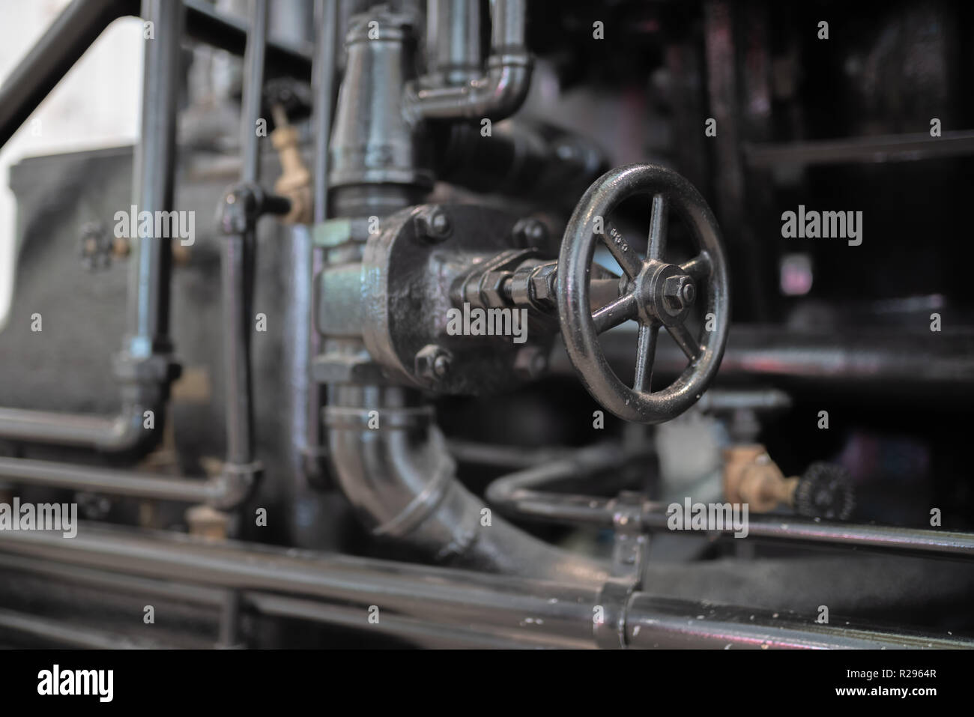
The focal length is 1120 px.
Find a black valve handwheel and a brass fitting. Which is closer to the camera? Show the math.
Black valve handwheel: pixel (643, 294), depth ≈ 83.6 cm
Brass fitting: pixel (291, 171), depth ≈ 118.8 cm
Depths: 83.6 < 118.8
Closer: black valve handwheel
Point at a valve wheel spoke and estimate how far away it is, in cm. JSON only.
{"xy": [646, 357], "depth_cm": 85.1}
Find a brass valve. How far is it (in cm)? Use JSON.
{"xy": [784, 490], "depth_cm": 108.8}
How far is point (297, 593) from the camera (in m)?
1.01
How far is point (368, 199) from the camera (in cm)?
102.4
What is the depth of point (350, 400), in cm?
102.7
